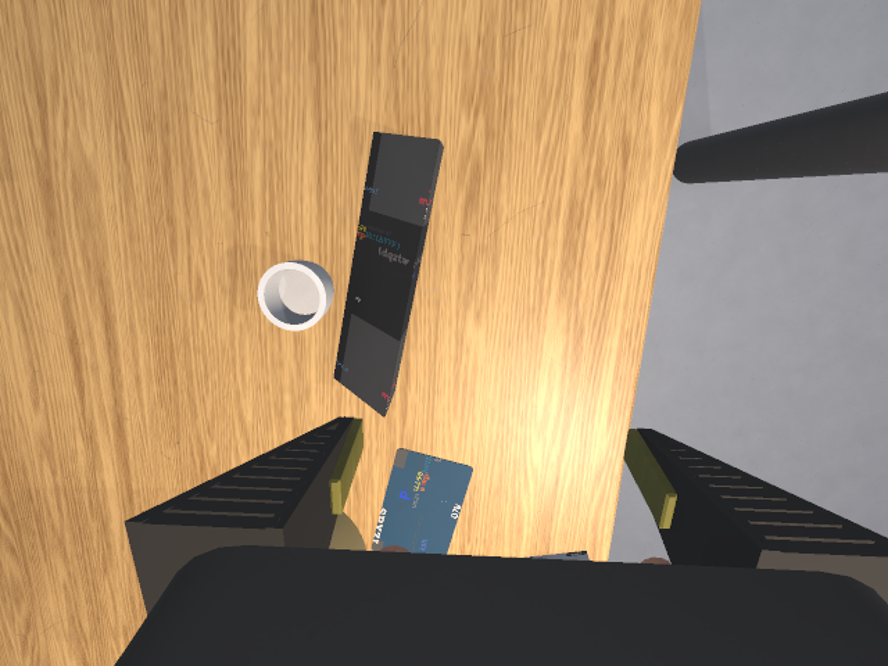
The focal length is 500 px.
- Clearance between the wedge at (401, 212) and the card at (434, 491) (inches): 1.6 in
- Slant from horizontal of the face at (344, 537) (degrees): 90 degrees
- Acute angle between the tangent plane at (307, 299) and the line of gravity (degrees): 90 degrees
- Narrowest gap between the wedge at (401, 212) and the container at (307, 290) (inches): 0.3 in
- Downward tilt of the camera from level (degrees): 74 degrees
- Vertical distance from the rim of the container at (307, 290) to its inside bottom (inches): 0.8 in
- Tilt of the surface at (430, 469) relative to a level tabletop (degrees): 0 degrees
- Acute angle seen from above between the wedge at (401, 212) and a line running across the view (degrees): 78 degrees
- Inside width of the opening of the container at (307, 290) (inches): 1.3 in
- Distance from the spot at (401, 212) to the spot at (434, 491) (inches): 7.6 in
